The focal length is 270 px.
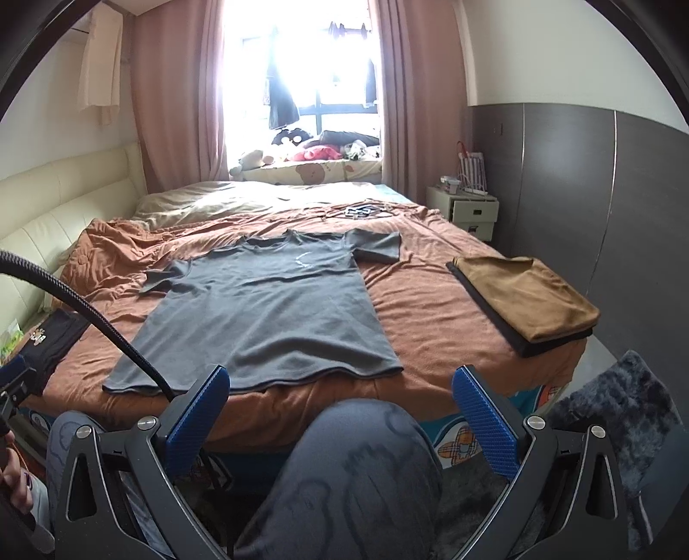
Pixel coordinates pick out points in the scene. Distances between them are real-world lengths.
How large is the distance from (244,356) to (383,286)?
1.081ft

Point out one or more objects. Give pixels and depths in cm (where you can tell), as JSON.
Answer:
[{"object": "nightstand", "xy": [465, 211], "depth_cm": 157.5}, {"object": "dark shaggy rug", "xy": [616, 418]}, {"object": "grey T-shirt", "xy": [267, 315], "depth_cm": 52.0}, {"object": "dark wall panel", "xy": [603, 207]}]

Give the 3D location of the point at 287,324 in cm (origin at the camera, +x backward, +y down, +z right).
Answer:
(-49.3, 6.2, -10.0)

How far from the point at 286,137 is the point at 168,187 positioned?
1.095m

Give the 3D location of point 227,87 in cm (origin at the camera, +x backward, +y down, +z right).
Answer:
(-142.4, -148.1, -83.4)

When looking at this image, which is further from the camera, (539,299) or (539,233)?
(539,233)

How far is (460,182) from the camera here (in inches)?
61.68

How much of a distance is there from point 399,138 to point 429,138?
0.228 m

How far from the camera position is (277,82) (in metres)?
1.648

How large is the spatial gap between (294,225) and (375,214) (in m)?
0.337

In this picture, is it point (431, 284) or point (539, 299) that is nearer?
point (539, 299)

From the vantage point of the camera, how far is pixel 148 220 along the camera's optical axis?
1.139 m

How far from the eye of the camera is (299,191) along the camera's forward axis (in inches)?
65.99

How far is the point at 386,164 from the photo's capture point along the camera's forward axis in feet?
5.746

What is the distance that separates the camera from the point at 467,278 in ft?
1.814

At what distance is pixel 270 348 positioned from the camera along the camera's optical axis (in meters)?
0.430

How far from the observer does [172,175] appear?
5.212ft

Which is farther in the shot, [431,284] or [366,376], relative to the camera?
[431,284]
